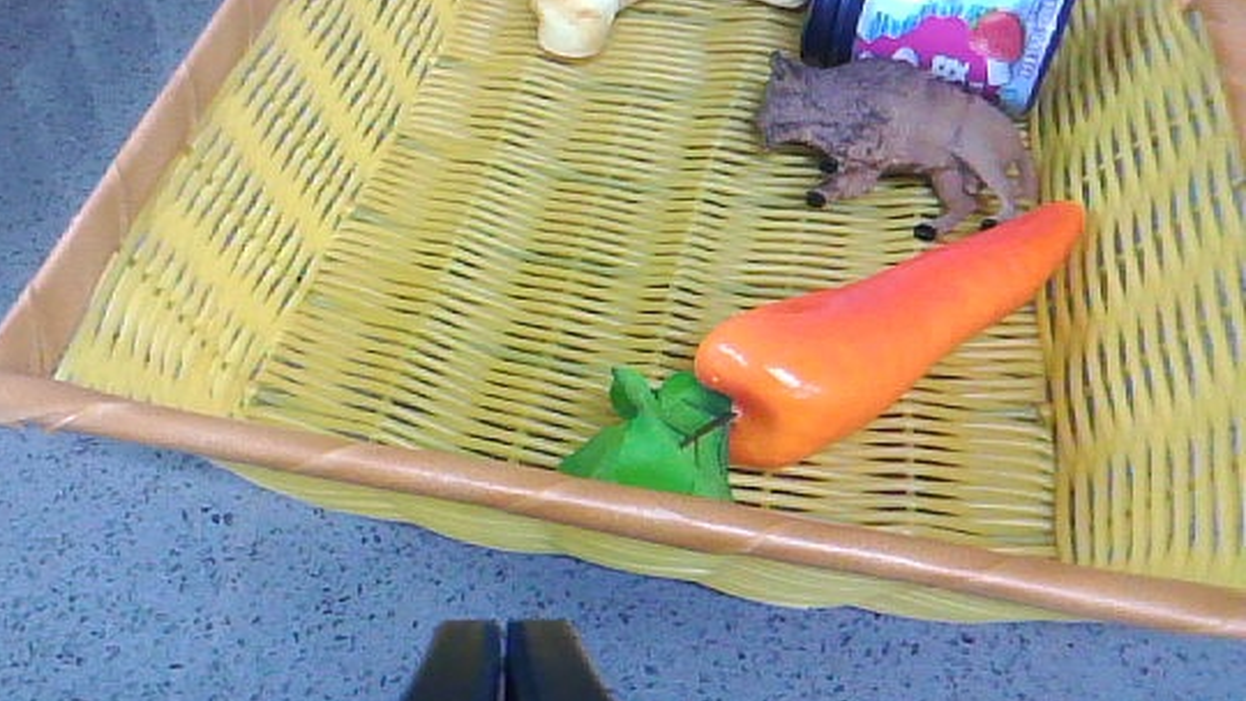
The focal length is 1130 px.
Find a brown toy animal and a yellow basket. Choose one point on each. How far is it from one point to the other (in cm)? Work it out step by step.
Brown toy animal: pixel (880, 118), depth ≈ 35.5 cm
Yellow basket: pixel (361, 270), depth ≈ 35.3 cm
Offset across the image ≈ 16.8 cm
Depth offset = 35.5 - 35.3 = 0.2 cm
Total distance = √(offset across the image² + depth offset²) = √(16.8² + 0.2²) = 16.8 cm
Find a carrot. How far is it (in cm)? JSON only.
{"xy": [808, 367], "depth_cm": 28.3}
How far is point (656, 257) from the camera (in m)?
0.357
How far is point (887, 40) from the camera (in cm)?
37.8
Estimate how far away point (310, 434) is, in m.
0.232
